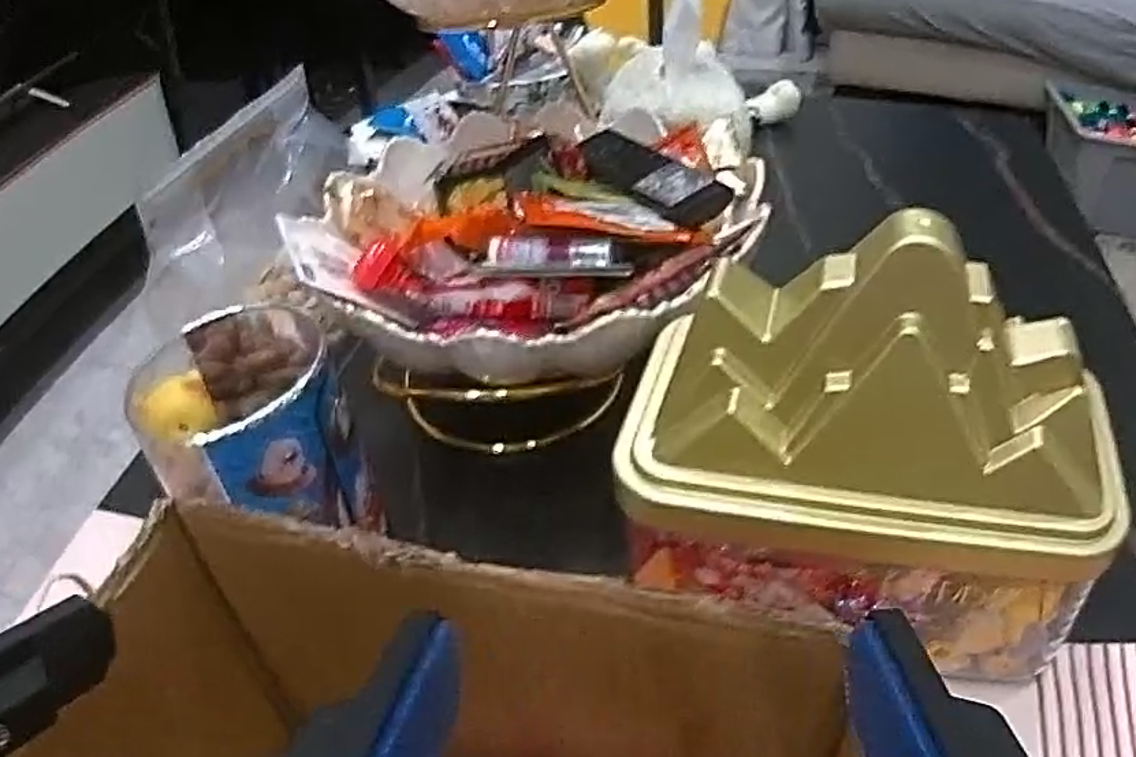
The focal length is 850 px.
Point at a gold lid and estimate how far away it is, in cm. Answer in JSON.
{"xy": [864, 410], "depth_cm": 29.4}
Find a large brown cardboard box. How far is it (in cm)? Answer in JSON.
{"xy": [607, 694], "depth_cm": 24.7}
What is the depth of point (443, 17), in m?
0.454
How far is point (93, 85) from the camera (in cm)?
136.4
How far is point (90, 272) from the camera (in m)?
1.292
